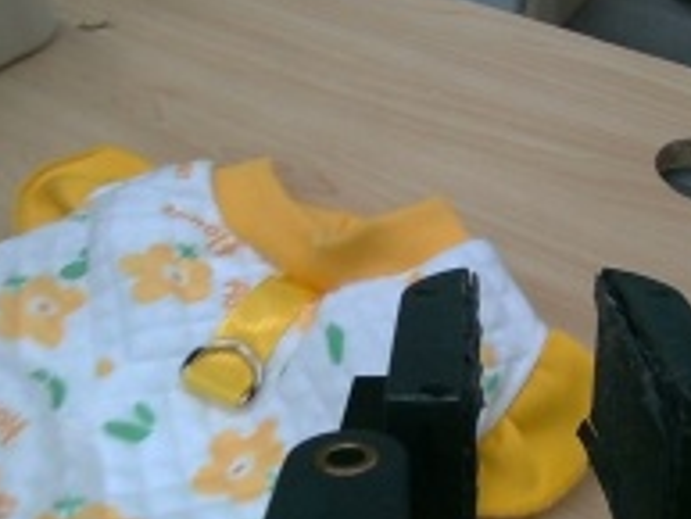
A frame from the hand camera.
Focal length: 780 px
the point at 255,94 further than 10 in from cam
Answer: yes
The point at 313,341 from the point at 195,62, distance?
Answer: 8.6 in
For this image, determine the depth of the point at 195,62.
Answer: 16.1 in
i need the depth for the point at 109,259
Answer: 10.8 in
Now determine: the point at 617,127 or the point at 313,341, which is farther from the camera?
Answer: the point at 617,127
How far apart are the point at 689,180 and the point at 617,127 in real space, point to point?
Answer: 1.9 in
